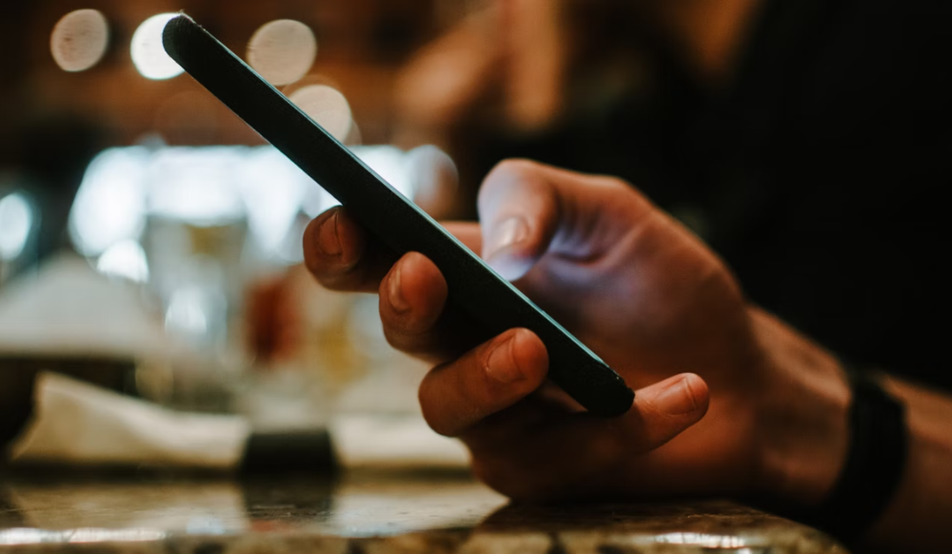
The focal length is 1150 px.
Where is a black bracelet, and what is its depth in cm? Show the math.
Position in the image: (866, 461)
Edges: (847, 543), (883, 390)
Span in pixels = sqrt((883 - 847)**2 + (543 - 390)**2) = 157 px
Actual span ~ 5.6 cm
Depth = focal length * actual span / span in pixels = 1150 * 5.6 / 157 = 41.0 cm
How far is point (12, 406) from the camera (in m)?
0.457
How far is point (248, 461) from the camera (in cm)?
41.9
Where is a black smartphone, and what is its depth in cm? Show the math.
Position in the image: (394, 216)
Edges: (166, 26), (626, 410)
Span in pixels = sqrt((626 - 166)**2 + (410 - 26)**2) = 599 px
Actual span ~ 15.3 cm
Depth = focal length * actual span / span in pixels = 1150 * 15.3 / 599 = 29.4 cm
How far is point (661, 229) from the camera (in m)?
0.402
